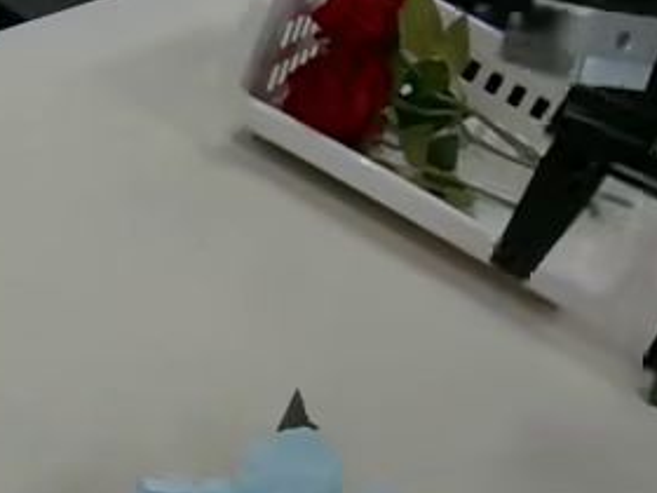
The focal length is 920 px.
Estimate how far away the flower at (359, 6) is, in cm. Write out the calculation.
True span ≈ 6.2 cm
Edges: (327, 0), (398, 14)
Span in the image = sqrt((398 - 327)^2 + (14 - 0)^2) = 72 px
Depth = focal length * true span / span in the image = 920 * 6.2 / 72 = 79.2 cm
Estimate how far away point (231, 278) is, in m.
0.602
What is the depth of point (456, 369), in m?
0.616
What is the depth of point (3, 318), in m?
0.493
